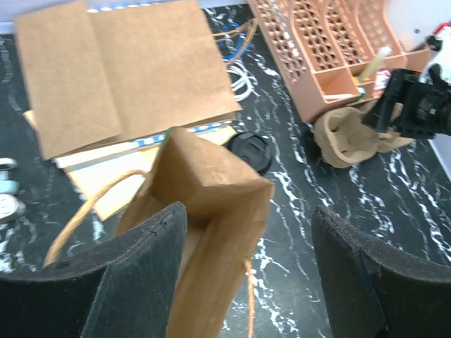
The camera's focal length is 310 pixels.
The left-right offset of the paper bag at pixel column 202, row 177 with respect to the end effector is 44 mm to the left.
The paper bag at pixel column 202, row 177 lies ahead of the gripper tips, along the gripper axis, by 97 mm.
The left/right gap between the gripper fingers and the black lid measures 8 mm to the left.
Measured along the approach axis, the fingertips are short of the black lid by 291 mm.
